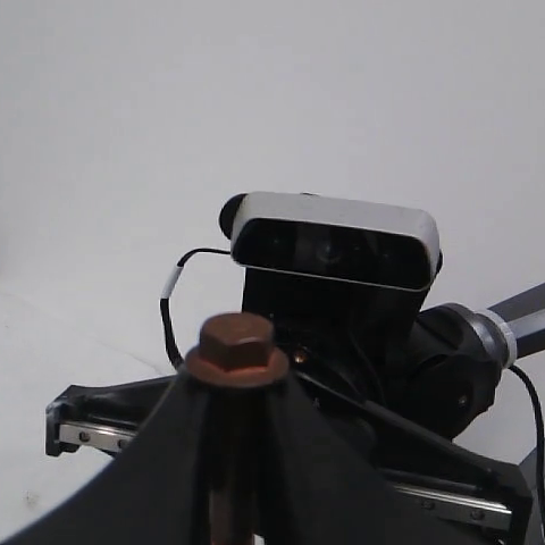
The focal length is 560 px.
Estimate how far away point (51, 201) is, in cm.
79.6
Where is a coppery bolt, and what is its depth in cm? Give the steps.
Position in the image: (235, 341)
Endpoints: (199, 344), (273, 339)
Span in pixels = sqrt((273 - 199)^2 + (344 - 339)^2) = 74 px
Physical span: about 1.3 cm
Depth = focal length * physical span / span in pixels = 560 * 1.3 / 74 = 9.8 cm
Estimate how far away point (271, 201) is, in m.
0.211
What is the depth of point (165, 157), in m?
0.730
